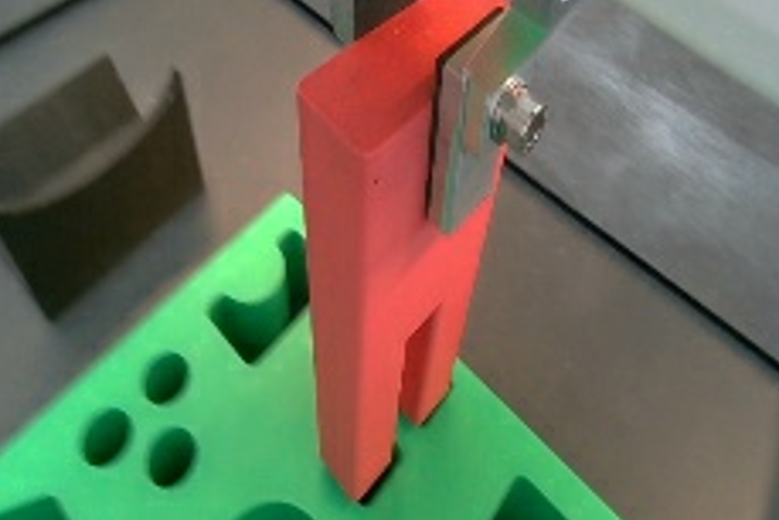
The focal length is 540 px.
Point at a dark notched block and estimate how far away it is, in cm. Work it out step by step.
Location: (79, 158)
Opposite edges: (45, 100), (141, 236)
Span in the image = √((141 − 45)² + (236 − 100)²) = 166 px
Actual span ≈ 10.9 cm
Depth = focal length × actual span ÷ span in the image = 540 × 10.9 ÷ 166 = 35.5 cm
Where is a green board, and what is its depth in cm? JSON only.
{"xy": [161, 487], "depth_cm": 24.9}
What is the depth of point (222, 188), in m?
0.386
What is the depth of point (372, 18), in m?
0.130
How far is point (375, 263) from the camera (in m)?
0.136
